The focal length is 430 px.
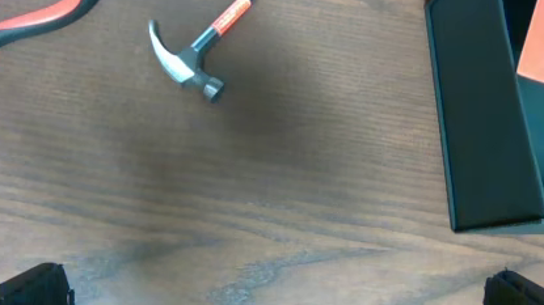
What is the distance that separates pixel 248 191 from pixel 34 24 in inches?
6.67

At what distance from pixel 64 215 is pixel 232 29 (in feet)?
0.531

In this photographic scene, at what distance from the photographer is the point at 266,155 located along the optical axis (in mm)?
278

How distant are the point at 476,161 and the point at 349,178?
0.263 feet

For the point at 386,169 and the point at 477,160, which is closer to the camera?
the point at 477,160

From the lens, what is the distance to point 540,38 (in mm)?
234

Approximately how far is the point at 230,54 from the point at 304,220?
124mm

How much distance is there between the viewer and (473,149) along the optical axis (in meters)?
0.267

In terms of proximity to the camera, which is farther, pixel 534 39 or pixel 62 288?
pixel 534 39

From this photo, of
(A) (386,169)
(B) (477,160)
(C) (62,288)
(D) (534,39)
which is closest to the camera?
(C) (62,288)

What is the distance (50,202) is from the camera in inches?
9.80

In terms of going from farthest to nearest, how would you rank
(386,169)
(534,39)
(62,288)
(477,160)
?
1. (386,169)
2. (477,160)
3. (534,39)
4. (62,288)

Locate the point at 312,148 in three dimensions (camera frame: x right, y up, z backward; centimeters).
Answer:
(2.7, 0.3, -28.5)

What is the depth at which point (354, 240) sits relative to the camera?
0.897 ft

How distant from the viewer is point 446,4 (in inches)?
12.01

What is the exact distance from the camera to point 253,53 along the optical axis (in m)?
0.296

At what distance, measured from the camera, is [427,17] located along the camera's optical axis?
32.8cm

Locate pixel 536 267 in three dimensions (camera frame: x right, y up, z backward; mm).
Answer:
(182, -79, -290)

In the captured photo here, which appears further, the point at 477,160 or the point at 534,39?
the point at 477,160

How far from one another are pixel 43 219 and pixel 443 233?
0.818 ft

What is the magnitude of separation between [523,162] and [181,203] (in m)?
0.195

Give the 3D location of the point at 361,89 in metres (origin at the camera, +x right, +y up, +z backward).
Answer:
(0.064, 0.045, -0.303)

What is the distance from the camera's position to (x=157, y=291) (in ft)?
0.808
